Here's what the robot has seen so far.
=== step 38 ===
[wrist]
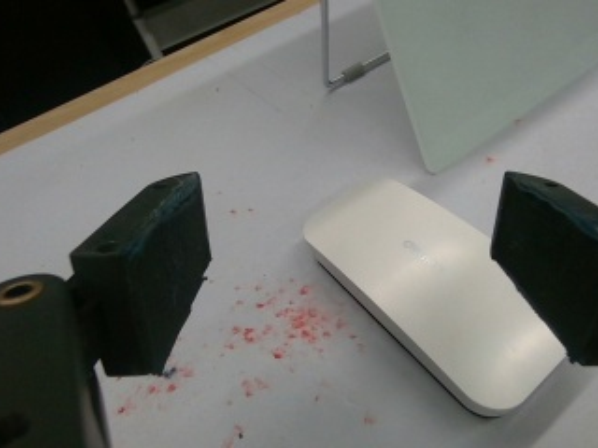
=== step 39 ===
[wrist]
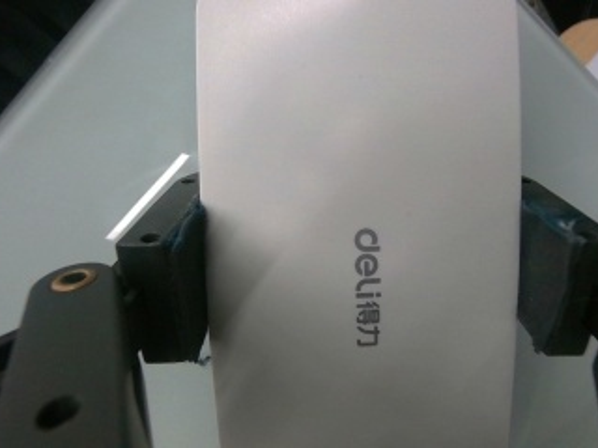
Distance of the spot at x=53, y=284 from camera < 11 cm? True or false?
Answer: true
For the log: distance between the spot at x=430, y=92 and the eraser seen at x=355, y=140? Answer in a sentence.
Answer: A straight line from the spot at x=430, y=92 to the eraser seen at x=355, y=140 would be 2.0 cm long.
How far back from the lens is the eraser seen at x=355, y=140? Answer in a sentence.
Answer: From the lens, the eraser seen at x=355, y=140 is about 8.9 cm away.
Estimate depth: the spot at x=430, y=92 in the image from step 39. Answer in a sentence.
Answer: The distance between the lens and the spot at x=430, y=92 in the image from step 39 is 8.7 cm.
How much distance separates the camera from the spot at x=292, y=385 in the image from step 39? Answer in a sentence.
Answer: Along the camera's viewing axis, the spot at x=292, y=385 in the image from step 39 is 9.5 cm out.
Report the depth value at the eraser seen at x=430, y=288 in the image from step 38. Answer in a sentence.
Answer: Along the camera's viewing axis, the eraser seen at x=430, y=288 in the image from step 38 is 17.3 cm out.
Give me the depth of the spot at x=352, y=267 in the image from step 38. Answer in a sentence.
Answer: The camera depth at the spot at x=352, y=267 in the image from step 38 is 19.1 cm.
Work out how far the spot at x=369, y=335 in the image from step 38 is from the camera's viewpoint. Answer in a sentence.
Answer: Measured from the camera, the spot at x=369, y=335 in the image from step 38 is 19.3 cm away.
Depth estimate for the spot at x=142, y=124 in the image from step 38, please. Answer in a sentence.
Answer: The camera sees the spot at x=142, y=124 in the image from step 38 at a depth of 36.6 cm.
